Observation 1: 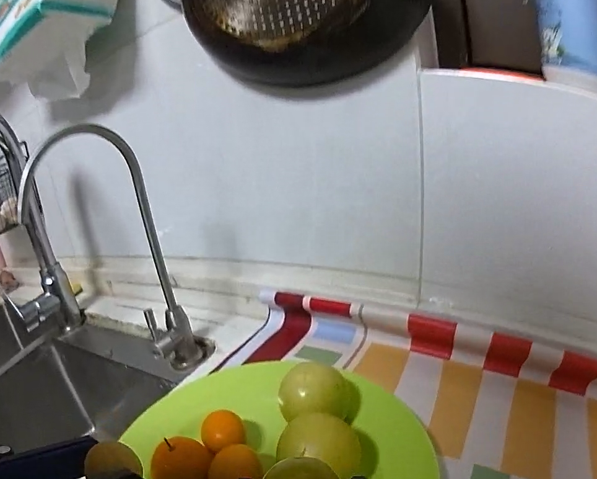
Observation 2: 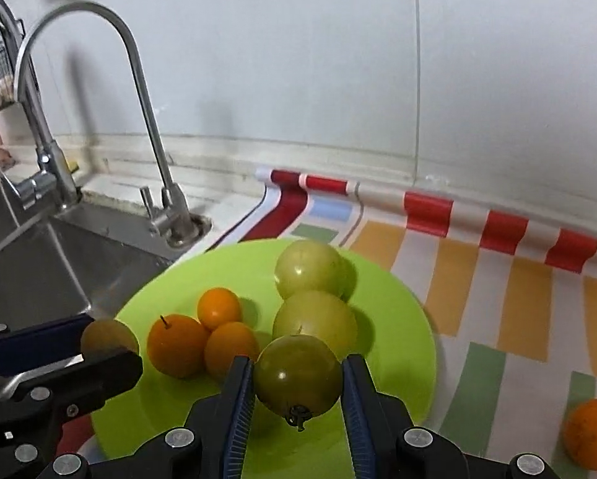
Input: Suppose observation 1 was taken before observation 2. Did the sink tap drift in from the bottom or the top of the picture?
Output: the bottom
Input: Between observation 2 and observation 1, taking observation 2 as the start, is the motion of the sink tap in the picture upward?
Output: no
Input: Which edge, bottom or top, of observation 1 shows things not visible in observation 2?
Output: top
